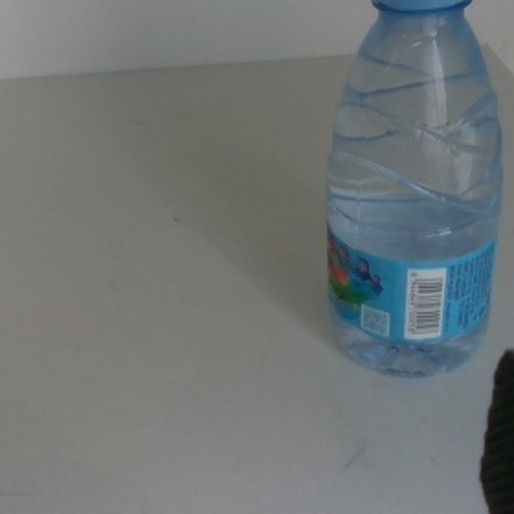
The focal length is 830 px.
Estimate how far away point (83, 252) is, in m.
0.438
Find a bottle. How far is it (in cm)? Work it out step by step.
Position in the image: (413, 171)
Endpoints: (329, 159), (500, 159)
Apparent size = 500 - 329 = 171 px
True size ≈ 6.2 cm
Depth = focal length * true size / apparent size = 830 * 6.2 / 171 = 30.1 cm
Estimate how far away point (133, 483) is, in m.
0.309
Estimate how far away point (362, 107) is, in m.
0.304
